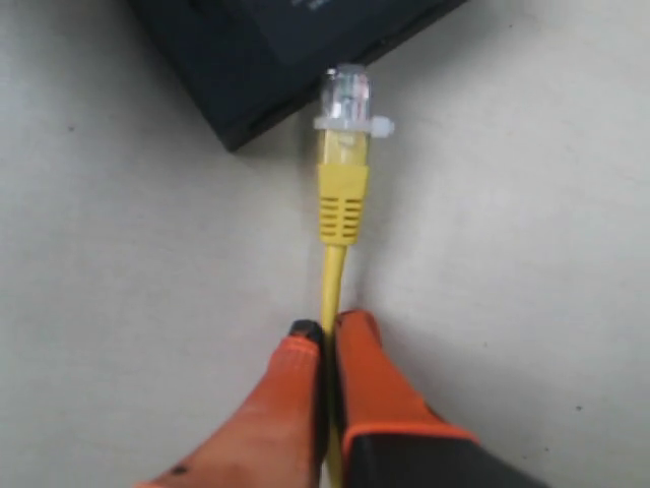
If you stretched a string from the point at <245, 368> straight to the point at <541, 106>, how long would it be?
1. 2.6 inches
2. 4.2 inches
2. 4.2 inches
distance camera the point at <245, 368>
1. 3.0 inches
2. 1.8 inches
3. 8.7 inches
4. 5.1 inches
4. 5.1 inches
For this image, determine the depth of the point at <102, 456>.
1. 5.0 inches
2. 2.4 inches
1. 5.0 inches
Measure how far the point at <481, 361> and the point at <563, 14> are from each other.
1. 1.7 inches
2. 2.5 inches
3. 5.9 inches
4. 3.9 inches
4. 3.9 inches
camera to the point at <481, 361> distance pls
1. 3.2 inches
2. 5.4 inches
2. 5.4 inches
distance from camera to the point at <563, 14>?
1. 3.0 inches
2. 5.5 inches
3. 10.0 inches
2. 5.5 inches
Hey, which is nearer the camera, the point at <271, 234> or the point at <270, 97>?
1. the point at <271, 234>
2. the point at <270, 97>
2. the point at <270, 97>
Find the distance between the point at <541, 106> and the camera.
1. 13.4 inches
2. 5.5 inches
3. 8.6 inches
2. 5.5 inches
